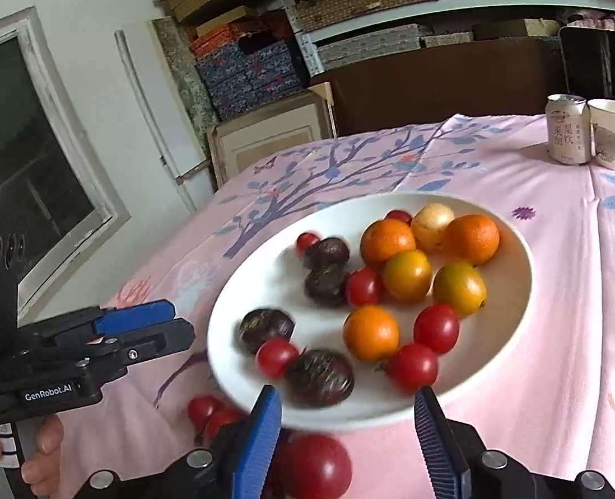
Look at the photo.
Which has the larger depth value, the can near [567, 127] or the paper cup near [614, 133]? The can is the farther one.
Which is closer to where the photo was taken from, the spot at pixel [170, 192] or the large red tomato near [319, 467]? the large red tomato near [319, 467]
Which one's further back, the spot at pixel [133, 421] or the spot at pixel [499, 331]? The spot at pixel [133, 421], I'd say.
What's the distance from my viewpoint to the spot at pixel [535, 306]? The spot at pixel [535, 306] sits about 20.5 cm away.
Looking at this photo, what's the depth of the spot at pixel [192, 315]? Around 37.1 cm.
